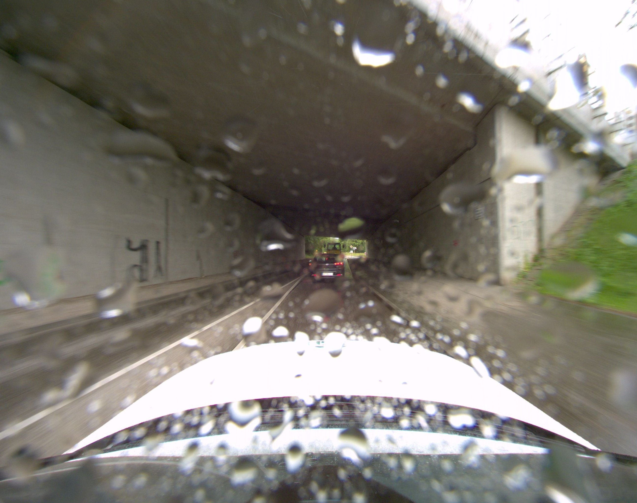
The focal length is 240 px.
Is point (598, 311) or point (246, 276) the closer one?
point (598, 311)

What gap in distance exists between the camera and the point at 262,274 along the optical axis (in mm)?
16688

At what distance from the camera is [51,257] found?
22.7 ft

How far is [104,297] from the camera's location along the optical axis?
24.8ft

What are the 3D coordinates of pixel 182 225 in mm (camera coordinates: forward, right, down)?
(12573, -7396, -1308)

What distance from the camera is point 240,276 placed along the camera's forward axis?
1426 centimetres

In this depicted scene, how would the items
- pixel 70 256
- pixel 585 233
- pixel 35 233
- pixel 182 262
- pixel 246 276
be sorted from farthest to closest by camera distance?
pixel 246 276 > pixel 182 262 > pixel 585 233 > pixel 70 256 > pixel 35 233

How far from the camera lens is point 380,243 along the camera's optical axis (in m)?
36.7

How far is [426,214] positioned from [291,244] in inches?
999

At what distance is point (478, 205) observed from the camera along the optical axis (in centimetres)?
984

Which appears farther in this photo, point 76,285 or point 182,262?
point 182,262

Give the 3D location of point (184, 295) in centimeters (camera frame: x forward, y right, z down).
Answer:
(864, -504, 162)

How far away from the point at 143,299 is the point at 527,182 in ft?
46.8

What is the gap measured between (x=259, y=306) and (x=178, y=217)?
8.53m

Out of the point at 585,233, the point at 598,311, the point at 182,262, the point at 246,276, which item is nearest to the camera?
the point at 598,311

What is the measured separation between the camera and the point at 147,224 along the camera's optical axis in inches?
407

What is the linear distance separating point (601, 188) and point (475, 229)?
28.9 ft

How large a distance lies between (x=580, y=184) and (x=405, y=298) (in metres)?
12.9

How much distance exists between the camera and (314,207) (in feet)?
86.2

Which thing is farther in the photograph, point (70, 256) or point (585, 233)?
point (585, 233)

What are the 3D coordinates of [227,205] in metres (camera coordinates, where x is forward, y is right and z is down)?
(17.54, -7.00, -3.26)

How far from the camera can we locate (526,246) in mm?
9184

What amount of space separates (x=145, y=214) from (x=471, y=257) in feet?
46.6
